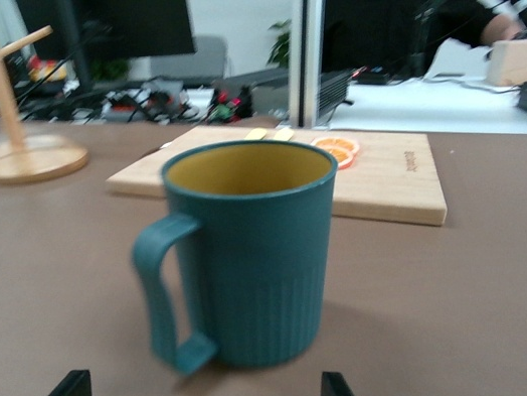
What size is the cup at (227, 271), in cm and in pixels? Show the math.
Actual size ≈ 11.6 cm
Edge pixels: (218, 359), (241, 141)
Size in pixels = √((241 - 218)² + (359 - 141)²) = 219 px
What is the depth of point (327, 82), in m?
0.756
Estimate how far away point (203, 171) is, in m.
0.204
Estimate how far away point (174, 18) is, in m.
0.925
